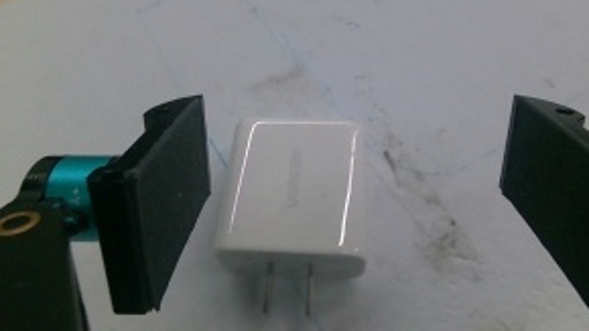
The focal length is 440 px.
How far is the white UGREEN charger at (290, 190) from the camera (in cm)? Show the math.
Real size: about 5.2 cm
Endpoints: (290, 120), (290, 275)
Apparent size = 275 - 120 = 155 px
Distance = focal length * real size / apparent size = 440 * 5.2 / 155 = 14.8 cm
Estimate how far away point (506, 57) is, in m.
0.210
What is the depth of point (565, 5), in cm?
23.0
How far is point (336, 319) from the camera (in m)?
0.145
